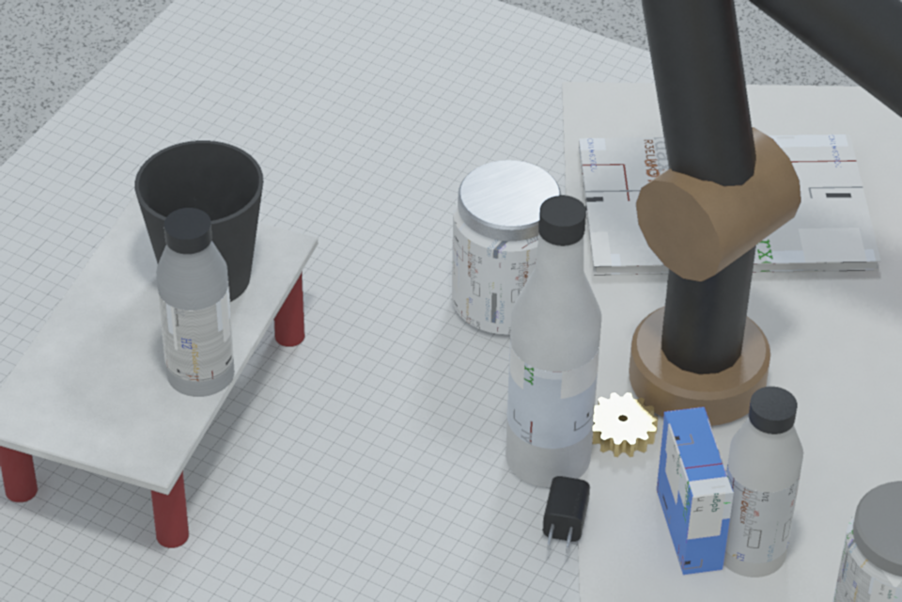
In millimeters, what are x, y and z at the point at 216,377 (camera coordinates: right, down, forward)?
(-157, 51, 1588)

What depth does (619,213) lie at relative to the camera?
183.6 cm

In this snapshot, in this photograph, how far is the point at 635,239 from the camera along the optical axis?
1.81 m

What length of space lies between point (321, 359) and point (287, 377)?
30mm

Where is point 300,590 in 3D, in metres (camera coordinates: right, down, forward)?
(-0.100, 0.192, 1.583)

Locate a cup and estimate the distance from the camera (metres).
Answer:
[208, 189], 1.667 metres

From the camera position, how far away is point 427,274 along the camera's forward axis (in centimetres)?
180.3

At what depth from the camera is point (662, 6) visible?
4.923 ft

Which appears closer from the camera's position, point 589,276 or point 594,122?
point 589,276

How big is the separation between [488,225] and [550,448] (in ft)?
0.56

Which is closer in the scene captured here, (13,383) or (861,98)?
(13,383)

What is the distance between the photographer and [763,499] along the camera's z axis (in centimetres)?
153.7

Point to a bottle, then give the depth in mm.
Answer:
(194, 307), 1536 mm

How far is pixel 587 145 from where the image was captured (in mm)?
1894

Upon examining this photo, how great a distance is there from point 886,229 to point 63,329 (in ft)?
2.11

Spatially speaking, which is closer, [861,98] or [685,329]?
[685,329]

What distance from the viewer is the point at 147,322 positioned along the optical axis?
1646 millimetres

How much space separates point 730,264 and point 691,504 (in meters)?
0.17

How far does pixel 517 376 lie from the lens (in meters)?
1.59
